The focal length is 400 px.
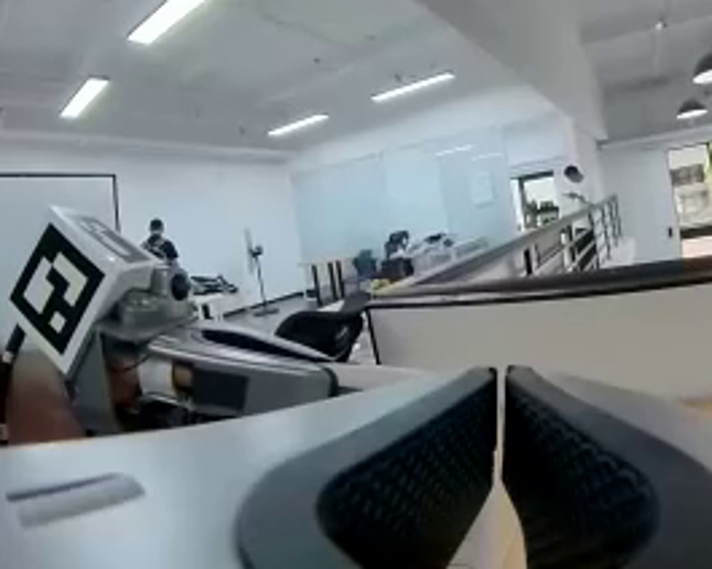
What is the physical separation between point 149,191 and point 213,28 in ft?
9.383

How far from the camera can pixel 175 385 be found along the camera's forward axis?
24.3 cm

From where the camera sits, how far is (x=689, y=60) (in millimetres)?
4007

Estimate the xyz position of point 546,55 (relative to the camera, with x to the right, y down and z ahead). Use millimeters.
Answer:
(1485, -1884, 2707)

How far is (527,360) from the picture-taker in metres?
0.855

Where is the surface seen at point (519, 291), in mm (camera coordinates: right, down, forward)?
(359, 26, 867)

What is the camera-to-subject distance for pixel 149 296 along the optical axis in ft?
0.878

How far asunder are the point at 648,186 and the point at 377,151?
4.301 m

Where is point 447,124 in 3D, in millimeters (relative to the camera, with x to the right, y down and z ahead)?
(1247, -2320, 5534)

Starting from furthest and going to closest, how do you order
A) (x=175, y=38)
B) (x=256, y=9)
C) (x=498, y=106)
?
(x=498, y=106)
(x=175, y=38)
(x=256, y=9)

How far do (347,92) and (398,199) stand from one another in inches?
78.93

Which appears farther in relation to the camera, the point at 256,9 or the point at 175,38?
the point at 175,38

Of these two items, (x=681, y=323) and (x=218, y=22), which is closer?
(x=681, y=323)

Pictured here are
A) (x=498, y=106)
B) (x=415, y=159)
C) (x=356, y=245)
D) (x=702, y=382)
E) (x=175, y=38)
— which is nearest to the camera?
(x=702, y=382)

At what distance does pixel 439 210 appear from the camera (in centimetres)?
582.5

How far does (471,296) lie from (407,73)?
5507 mm

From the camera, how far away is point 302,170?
7.158 metres

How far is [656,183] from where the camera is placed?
15.367ft

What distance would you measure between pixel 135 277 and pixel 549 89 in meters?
3.747

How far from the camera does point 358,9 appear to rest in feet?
13.785

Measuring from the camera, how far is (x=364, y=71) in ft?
19.136

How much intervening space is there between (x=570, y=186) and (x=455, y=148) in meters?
1.853

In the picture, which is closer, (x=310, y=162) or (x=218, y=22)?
(x=218, y=22)
